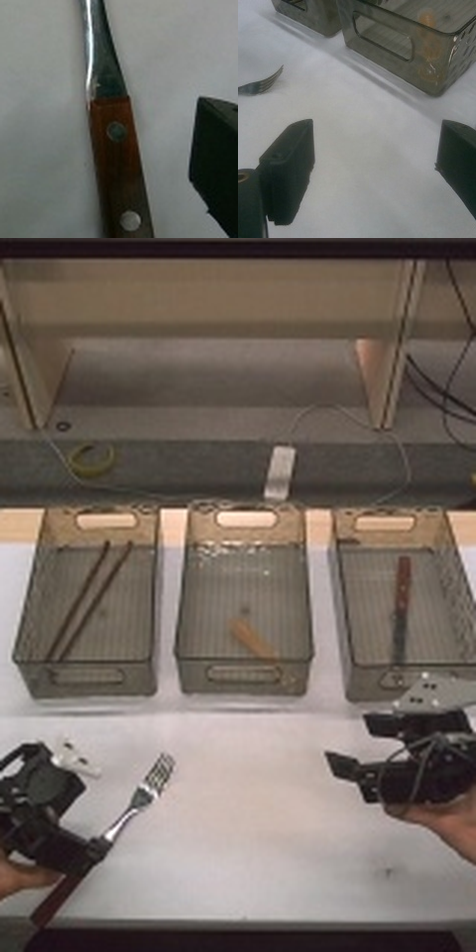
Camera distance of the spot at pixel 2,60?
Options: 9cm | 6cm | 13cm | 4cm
13cm
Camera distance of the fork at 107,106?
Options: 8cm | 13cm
13cm
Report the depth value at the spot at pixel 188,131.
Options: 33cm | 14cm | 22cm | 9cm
14cm
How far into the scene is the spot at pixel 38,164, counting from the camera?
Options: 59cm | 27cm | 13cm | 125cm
13cm
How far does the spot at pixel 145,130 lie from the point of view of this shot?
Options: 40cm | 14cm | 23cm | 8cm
14cm
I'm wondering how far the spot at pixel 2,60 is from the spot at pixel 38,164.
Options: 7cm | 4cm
4cm
